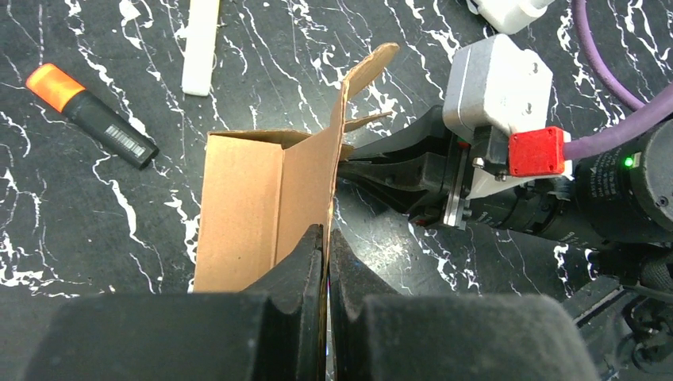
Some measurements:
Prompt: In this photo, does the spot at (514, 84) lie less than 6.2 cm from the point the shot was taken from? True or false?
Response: false

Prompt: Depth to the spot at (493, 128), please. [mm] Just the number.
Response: 145

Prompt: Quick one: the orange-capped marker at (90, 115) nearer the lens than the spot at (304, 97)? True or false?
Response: true

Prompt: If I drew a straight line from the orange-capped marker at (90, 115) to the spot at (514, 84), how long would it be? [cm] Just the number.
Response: 30

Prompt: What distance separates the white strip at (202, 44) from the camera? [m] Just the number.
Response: 0.30

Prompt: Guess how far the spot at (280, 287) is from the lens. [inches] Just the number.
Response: 3

